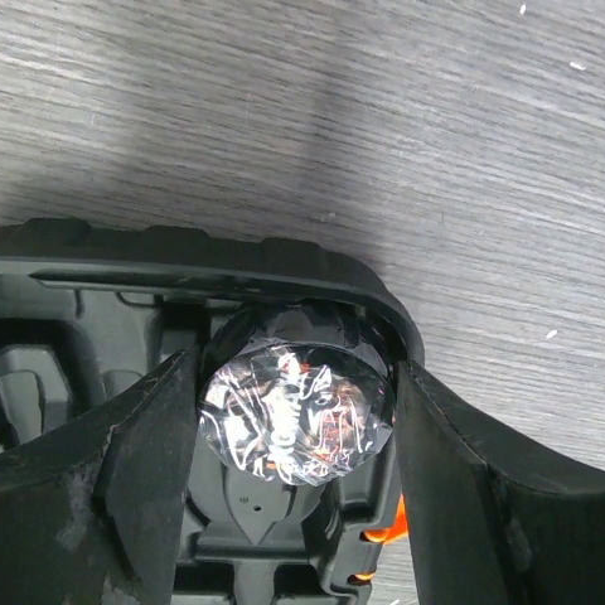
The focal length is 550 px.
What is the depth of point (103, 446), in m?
0.083
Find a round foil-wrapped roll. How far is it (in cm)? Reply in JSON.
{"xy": [299, 393], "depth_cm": 13.5}
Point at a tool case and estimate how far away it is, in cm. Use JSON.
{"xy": [28, 324], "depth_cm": 16.5}
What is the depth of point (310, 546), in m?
0.225
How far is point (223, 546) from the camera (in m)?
0.243
